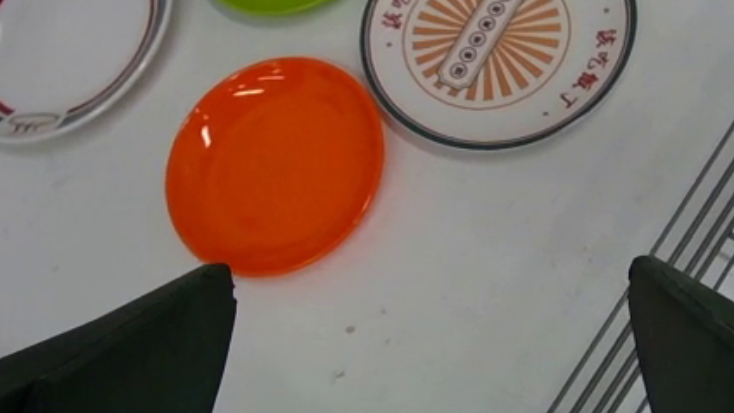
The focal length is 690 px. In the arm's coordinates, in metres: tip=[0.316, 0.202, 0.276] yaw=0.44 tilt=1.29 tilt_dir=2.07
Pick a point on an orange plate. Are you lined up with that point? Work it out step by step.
Orange plate: pixel (280, 151)
Where the gripper would land if lowered vertically: (533, 397)
Offset right in the image ≈ -0.157 m
Offset up in the image ≈ 0.160 m
Image right, in the arm's axes = (cos(yaw), sin(yaw)) = (cos(0.44), sin(0.44)) = (0.905, 0.426)
Image up, in the arm's axes = (-sin(yaw), cos(yaw)) = (-0.426, 0.905)
Move = offset right × image right + offset up × image up = -0.157 × (0.905, 0.426) + 0.160 × (-0.426, 0.905) = (-0.210, 0.078) m
Goal = tip + move = (0.316, 0.202) + (-0.210, 0.078) = (0.106, 0.280) m
Distance to move = √((-0.210)² + 0.078²) = 0.224 m
Lined up (within 0.02 m)? 0.224 ≥ 0.02, so no
